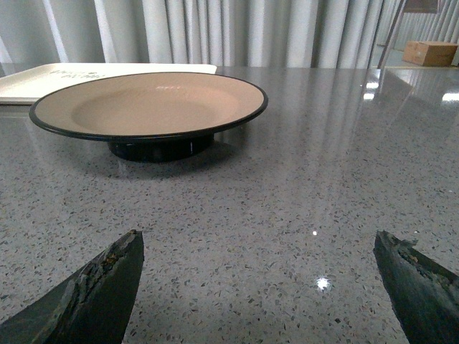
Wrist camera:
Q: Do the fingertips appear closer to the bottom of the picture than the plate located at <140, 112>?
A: Yes.
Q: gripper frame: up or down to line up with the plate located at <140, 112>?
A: Down.
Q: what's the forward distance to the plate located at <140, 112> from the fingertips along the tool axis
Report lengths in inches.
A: 9.6 in forward.
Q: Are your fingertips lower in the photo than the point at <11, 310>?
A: No.
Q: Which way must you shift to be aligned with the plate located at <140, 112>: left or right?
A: Left!
